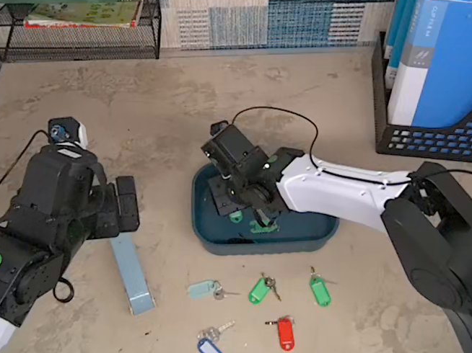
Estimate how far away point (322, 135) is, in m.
1.092
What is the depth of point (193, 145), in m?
1.079
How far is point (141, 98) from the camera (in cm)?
115.7
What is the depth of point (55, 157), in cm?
52.8
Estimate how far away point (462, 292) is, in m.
0.543
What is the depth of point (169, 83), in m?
1.189
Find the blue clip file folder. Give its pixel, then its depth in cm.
(462, 51), 89.1 cm
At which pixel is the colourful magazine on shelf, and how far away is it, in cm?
(89, 13), 102.2 cm
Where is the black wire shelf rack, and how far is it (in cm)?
(29, 10), 103.3 cm
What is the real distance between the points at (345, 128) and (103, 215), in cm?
60.2
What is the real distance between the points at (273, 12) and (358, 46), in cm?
22.5
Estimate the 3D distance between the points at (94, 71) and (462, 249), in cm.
86.8
